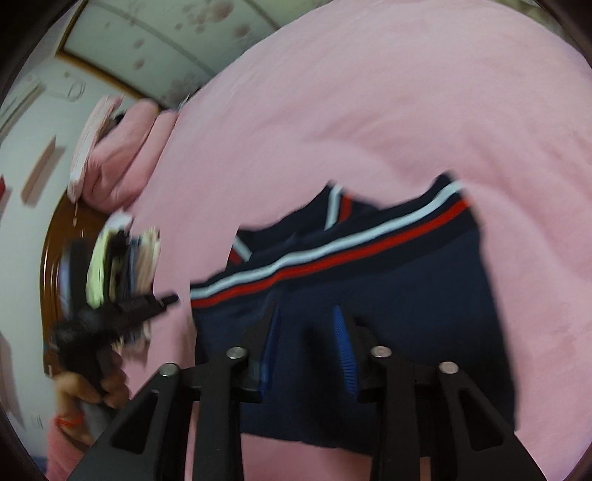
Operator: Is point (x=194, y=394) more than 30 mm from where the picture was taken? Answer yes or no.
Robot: yes
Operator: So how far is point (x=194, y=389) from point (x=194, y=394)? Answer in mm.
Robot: 4
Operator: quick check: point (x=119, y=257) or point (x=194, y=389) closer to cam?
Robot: point (x=194, y=389)
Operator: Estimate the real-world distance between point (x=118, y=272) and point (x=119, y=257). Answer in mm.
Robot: 38
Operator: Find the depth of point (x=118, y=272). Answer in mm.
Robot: 442
